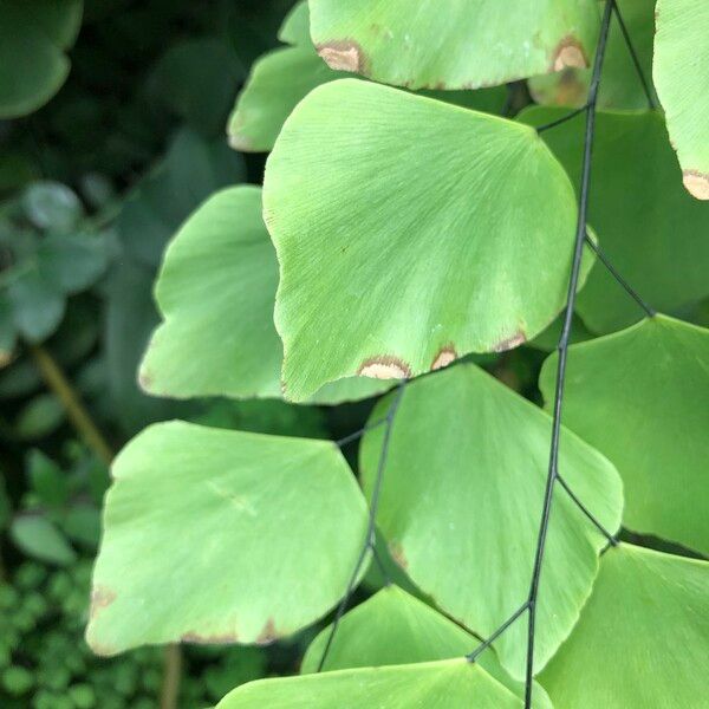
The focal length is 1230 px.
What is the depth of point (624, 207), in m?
0.216
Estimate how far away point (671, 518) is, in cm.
19.8
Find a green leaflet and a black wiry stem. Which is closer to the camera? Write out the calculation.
Green leaflet: pixel (410, 233), depth ≈ 17.9 cm
Black wiry stem: pixel (371, 519), depth ≈ 20.7 cm
Depths: 17.9 < 20.7
Answer: green leaflet
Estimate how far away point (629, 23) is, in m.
0.215
